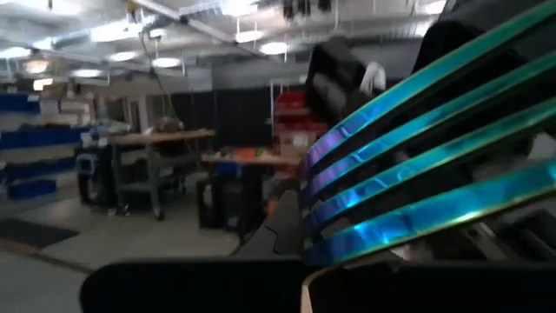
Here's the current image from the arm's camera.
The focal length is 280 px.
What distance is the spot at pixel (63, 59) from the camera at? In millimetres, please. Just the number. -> 4900
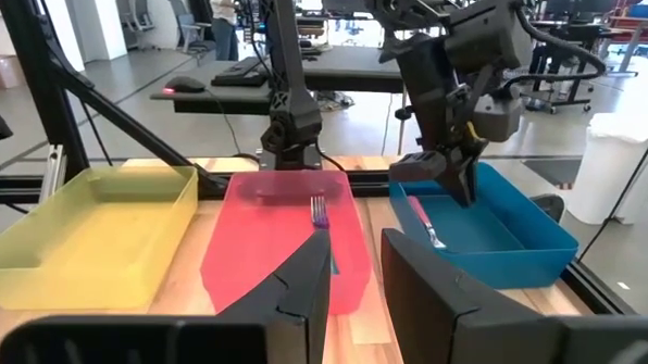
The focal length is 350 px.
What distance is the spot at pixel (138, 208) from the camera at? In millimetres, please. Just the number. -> 593
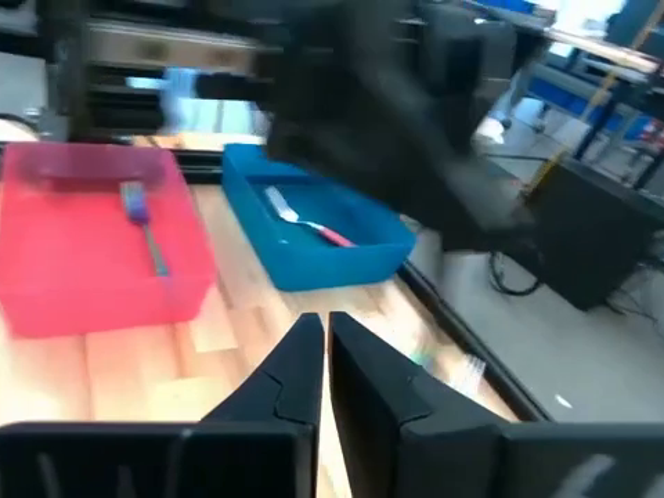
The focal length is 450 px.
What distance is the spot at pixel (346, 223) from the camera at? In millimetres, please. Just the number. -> 671
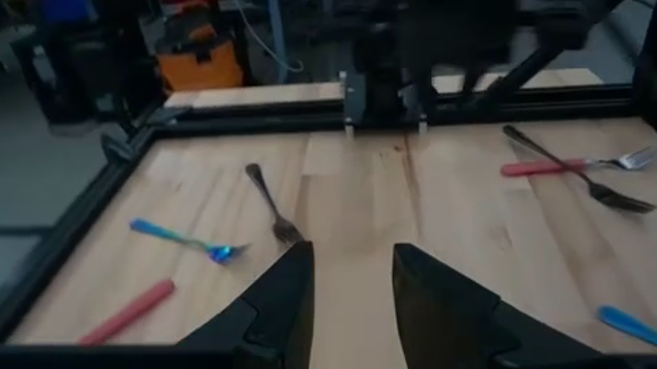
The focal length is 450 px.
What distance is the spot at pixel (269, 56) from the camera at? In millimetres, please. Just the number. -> 3168
